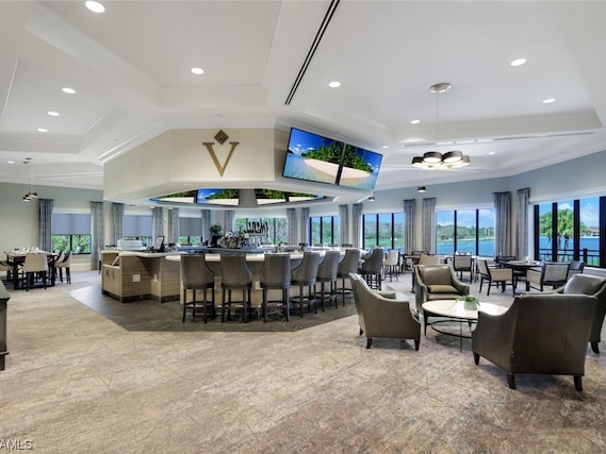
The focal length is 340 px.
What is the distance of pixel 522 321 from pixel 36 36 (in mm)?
5498

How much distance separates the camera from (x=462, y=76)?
4792 mm

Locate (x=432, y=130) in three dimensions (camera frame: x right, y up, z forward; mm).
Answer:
(2704, 2017, 7016)

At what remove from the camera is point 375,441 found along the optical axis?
8.06ft

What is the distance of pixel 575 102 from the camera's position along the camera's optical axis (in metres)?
5.75

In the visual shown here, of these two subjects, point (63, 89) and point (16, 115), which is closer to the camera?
point (63, 89)

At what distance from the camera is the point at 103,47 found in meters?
4.02

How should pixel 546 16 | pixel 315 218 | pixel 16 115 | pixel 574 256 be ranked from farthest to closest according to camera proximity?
pixel 315 218 > pixel 574 256 > pixel 16 115 > pixel 546 16

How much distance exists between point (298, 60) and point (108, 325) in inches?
195

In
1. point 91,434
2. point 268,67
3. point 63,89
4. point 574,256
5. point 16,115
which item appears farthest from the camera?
point 574,256

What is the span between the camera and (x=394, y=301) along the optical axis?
4271 millimetres

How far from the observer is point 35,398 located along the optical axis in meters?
3.08

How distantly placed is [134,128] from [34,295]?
5385 millimetres

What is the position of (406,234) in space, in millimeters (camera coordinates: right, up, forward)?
(3934, -283, 12834)

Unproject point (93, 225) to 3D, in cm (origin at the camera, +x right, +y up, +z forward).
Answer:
(-821, 4, 1318)

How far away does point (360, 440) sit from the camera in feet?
8.10

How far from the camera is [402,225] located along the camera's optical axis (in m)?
13.7

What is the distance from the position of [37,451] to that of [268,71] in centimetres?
446

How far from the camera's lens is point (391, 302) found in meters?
4.28

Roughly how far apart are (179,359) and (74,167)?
9315 millimetres

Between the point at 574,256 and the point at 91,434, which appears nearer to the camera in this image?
the point at 91,434

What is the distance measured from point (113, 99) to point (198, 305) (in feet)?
12.5
